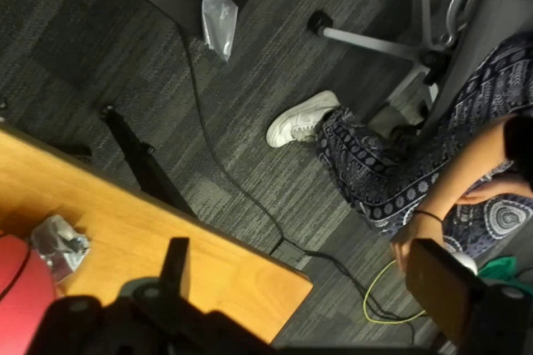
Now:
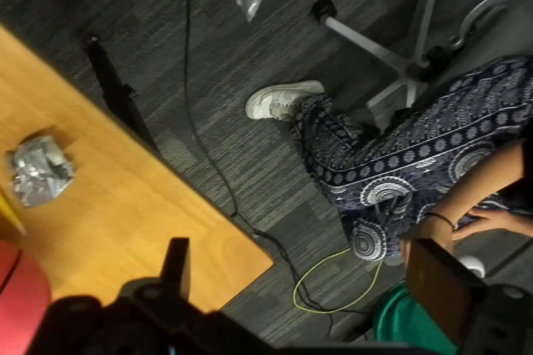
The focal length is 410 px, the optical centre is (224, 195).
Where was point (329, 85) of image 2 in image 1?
[343, 95]
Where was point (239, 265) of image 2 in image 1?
[278, 295]
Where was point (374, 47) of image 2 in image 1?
[379, 44]
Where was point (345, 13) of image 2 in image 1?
[342, 20]
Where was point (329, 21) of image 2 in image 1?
[327, 32]
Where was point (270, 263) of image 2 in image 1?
[310, 285]
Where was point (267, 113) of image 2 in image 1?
[290, 138]
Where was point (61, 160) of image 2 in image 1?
[73, 234]
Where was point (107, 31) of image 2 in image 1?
[119, 97]
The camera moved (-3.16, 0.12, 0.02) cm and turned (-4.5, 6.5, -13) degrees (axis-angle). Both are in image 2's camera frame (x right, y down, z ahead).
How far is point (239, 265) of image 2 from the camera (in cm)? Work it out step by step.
In image 1: (278, 295)
Lens distortion: small
Corrected for the turn = (278, 295) rotated by (4.5, -6.5, 13) degrees = (211, 265)
Disparity in x = 211 - 239 = -28 px
Pixels from centre = 211 - 224 = -13 px
Depth = (focal length × move right - pixels from centre × move ahead) / disparity = (410 × (-3.16) - (-13) × 0.02) / (-28) = (-1295.6 - (-0.26)) / (-28) = -1295.34 / (-28) = 46.3 cm
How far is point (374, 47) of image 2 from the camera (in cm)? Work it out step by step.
In image 1: (379, 44)
Lens distortion: small
Corrected for the turn = (379, 44) rotated by (4.5, -6.5, 13) degrees = (364, 47)
Disparity in x = 364 - 374 = -10 px
Pixels from centre = 364 - 224 = 140 px
Depth = (focal length × move right - pixels from centre × move ahead) / disparity = (410 × (-3.16) - 140 × 0.02) / (-10) = (-1295.6 - 2.8) / (-10) = -1298.4 / (-10) = 129.8 cm
